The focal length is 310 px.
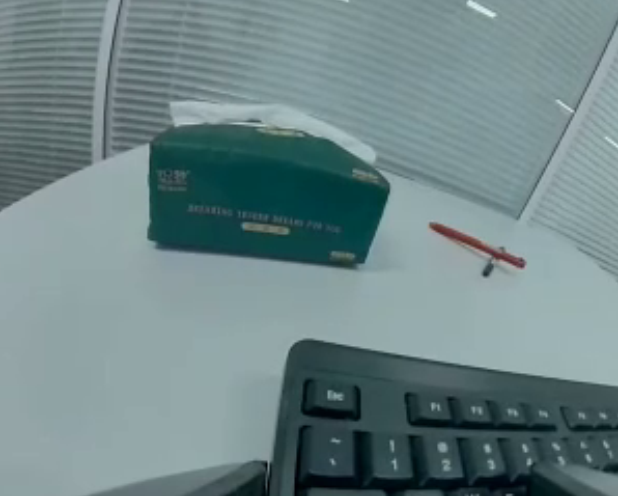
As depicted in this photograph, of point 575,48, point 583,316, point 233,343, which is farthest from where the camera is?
point 575,48

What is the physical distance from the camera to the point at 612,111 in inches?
21.97

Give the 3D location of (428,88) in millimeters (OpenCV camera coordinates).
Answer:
(239, -359, 635)

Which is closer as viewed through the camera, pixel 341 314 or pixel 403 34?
pixel 341 314

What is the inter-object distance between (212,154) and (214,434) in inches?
6.05

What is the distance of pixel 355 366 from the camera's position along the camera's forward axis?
0.109 metres

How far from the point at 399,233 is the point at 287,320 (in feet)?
0.716

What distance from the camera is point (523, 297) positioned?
28.4cm

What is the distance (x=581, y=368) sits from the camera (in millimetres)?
186

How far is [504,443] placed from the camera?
0.082 metres

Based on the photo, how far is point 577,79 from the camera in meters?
0.555

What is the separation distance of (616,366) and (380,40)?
703mm

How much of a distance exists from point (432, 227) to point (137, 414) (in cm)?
39.1

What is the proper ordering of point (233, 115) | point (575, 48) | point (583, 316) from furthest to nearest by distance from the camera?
point (575, 48) → point (583, 316) → point (233, 115)

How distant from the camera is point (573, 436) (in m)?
0.081

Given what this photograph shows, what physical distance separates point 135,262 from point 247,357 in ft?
0.354

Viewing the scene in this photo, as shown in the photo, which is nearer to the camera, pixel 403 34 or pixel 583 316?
pixel 583 316

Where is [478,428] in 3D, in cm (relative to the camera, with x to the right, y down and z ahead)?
(5.9, 6.5, 8.8)

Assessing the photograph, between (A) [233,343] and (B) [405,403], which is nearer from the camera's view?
(B) [405,403]

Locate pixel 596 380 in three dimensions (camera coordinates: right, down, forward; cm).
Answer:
(23.8, 10.4, 17.4)

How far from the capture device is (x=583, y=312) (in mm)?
294

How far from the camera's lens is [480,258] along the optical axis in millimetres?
355

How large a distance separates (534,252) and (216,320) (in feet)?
1.790
